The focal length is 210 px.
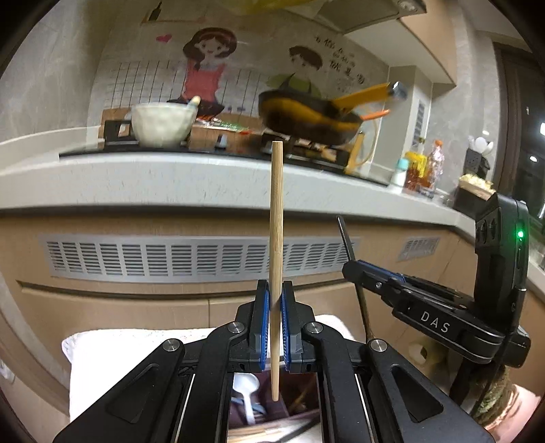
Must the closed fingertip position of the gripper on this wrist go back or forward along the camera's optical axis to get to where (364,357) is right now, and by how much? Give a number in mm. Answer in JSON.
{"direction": "back", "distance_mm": 67}

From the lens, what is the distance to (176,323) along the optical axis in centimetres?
33.1

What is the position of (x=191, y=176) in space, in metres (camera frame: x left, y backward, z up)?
(0.090, -0.215, 0.060)

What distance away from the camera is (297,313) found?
95 mm

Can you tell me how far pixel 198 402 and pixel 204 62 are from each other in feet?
2.90

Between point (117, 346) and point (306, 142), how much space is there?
2.193ft

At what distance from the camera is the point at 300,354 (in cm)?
7.2

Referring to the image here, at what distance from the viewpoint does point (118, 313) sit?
10.90 inches

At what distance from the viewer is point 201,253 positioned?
0.29m

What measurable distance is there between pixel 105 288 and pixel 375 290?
0.37 meters

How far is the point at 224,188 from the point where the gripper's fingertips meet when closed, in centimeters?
14.5

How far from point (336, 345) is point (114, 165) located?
0.819 feet

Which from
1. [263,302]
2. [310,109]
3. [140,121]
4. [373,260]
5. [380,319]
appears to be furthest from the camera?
[380,319]

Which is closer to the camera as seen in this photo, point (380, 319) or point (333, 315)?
point (333, 315)

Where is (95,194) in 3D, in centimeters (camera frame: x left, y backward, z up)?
(20.4, -17.3, 4.2)

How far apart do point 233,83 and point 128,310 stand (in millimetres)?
794

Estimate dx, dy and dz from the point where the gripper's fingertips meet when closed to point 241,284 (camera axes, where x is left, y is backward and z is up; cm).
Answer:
(5.4, -21.0, -5.5)

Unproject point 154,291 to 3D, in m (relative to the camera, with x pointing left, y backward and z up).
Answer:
(0.189, -0.285, -0.097)

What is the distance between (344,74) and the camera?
755 mm

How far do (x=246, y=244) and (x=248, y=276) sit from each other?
2.45 inches

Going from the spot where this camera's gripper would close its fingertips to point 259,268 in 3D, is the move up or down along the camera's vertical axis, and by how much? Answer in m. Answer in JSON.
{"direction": "down", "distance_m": 0.027}

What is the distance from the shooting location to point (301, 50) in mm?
647

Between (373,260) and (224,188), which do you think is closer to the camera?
(224,188)

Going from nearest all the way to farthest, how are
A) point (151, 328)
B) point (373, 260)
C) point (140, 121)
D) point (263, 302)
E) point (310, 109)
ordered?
point (263, 302), point (140, 121), point (151, 328), point (310, 109), point (373, 260)

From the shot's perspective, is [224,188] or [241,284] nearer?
[224,188]

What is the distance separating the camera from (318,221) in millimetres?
341

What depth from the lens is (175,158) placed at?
203 mm
